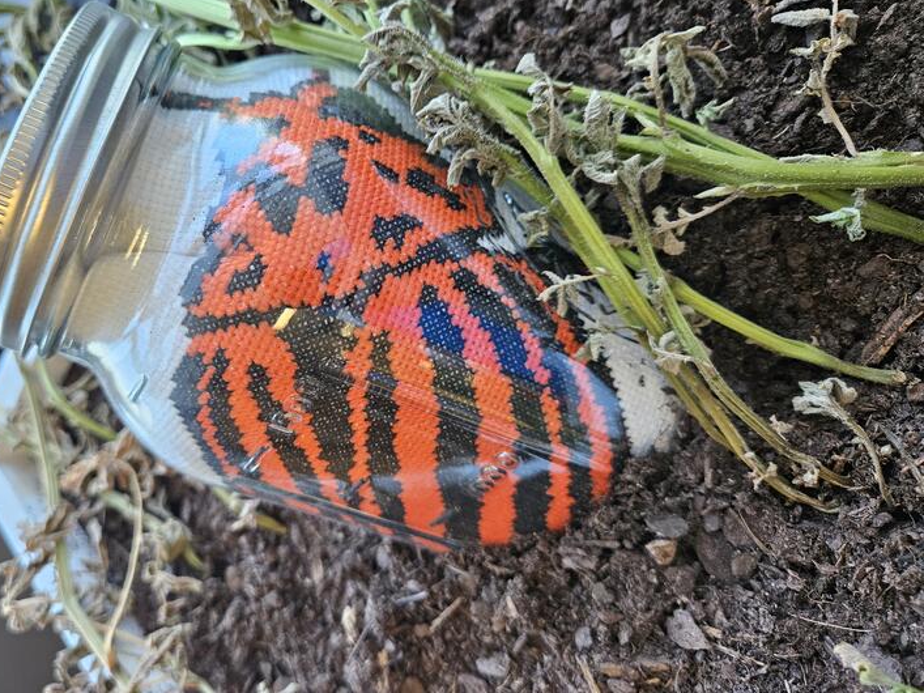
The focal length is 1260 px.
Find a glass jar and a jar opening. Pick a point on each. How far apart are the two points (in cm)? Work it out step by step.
Glass jar: pixel (296, 292), depth ≈ 25.6 cm
Jar opening: pixel (54, 177), depth ≈ 25.0 cm
Difference across the image ≈ 5.2 cm
Depth difference = 25.6 − 25.0 = 0.6 cm
Straight-line distance = √(difference across the image² + depth difference²) = √(5.2² + 0.6²) = 5.2 cm
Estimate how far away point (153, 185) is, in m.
0.27
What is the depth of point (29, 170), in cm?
24.9
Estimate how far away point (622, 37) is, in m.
0.28
